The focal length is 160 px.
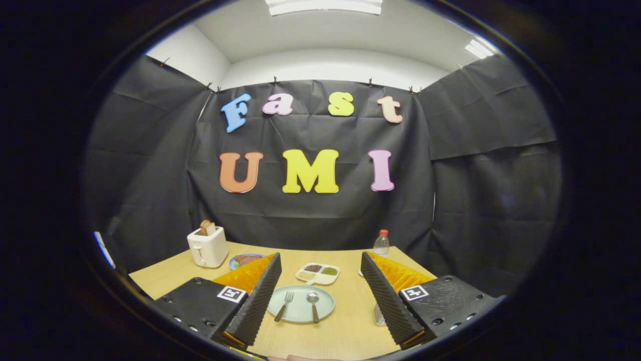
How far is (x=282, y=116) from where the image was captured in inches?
40.33

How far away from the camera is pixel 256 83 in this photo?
1.078 m

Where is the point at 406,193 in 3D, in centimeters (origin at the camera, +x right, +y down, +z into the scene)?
(56.7, 7.6, 102.5)

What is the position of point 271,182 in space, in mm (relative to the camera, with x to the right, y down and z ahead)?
(-339, -7, 979)

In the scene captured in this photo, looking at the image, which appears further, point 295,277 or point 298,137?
point 298,137

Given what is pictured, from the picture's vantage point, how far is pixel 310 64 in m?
1.156

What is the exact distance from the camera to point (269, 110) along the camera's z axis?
3.337 ft

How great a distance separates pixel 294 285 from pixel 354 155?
3.022ft

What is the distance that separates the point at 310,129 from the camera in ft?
3.407

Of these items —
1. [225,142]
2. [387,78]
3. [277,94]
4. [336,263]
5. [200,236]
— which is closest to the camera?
[200,236]

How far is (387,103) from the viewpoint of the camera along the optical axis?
3.602ft

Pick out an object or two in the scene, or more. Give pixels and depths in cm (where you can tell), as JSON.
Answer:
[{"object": "wire cutlery holder", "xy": [379, 315]}, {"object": "water bottle", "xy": [381, 244]}, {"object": "white toaster", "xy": [207, 246], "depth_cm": 44.2}, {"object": "divided white dish", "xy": [318, 273], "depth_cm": 55.9}, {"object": "pale green plate", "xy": [299, 313]}]

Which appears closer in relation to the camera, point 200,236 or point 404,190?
point 200,236

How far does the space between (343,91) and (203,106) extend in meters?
1.187

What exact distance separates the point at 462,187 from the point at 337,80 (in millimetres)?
1328

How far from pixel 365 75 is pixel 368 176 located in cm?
113.6

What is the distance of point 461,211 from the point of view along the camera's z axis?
70.9cm

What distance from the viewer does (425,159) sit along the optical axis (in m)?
1.010
